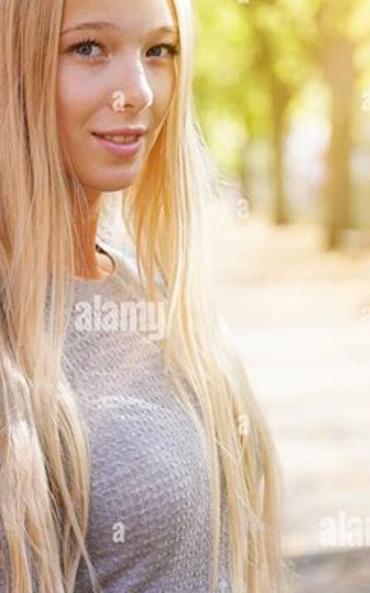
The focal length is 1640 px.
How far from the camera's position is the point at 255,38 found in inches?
1597

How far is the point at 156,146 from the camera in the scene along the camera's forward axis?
241cm

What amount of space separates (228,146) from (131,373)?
61.5 m

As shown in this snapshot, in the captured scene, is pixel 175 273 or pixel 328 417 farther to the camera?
pixel 328 417

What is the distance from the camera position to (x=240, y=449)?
241 cm

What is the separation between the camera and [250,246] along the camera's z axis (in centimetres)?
3831

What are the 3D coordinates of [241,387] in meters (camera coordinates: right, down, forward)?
(0.09, 0.14, 2.46)

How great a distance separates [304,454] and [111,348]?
9961 millimetres

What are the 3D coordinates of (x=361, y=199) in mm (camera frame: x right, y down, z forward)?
(4475, -2456, 42015)

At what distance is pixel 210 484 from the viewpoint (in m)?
2.28

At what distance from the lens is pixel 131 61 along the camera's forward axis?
7.23 feet

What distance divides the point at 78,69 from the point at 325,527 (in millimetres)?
7945

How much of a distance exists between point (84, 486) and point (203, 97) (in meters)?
47.7

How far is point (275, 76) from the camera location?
40.9 metres

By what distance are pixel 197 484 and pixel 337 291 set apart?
2312cm

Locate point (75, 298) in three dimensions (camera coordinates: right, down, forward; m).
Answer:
(-0.16, 0.00, 2.33)

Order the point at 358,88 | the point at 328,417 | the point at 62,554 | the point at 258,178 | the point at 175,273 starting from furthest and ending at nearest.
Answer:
1. the point at 258,178
2. the point at 358,88
3. the point at 328,417
4. the point at 175,273
5. the point at 62,554

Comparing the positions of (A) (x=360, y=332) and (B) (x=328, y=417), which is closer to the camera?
(B) (x=328, y=417)

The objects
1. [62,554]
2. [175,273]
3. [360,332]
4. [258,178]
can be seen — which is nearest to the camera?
[62,554]

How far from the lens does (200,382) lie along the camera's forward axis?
2.37 m

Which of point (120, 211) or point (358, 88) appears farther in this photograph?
point (358, 88)

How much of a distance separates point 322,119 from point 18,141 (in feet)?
151

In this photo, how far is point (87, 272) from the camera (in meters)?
2.42
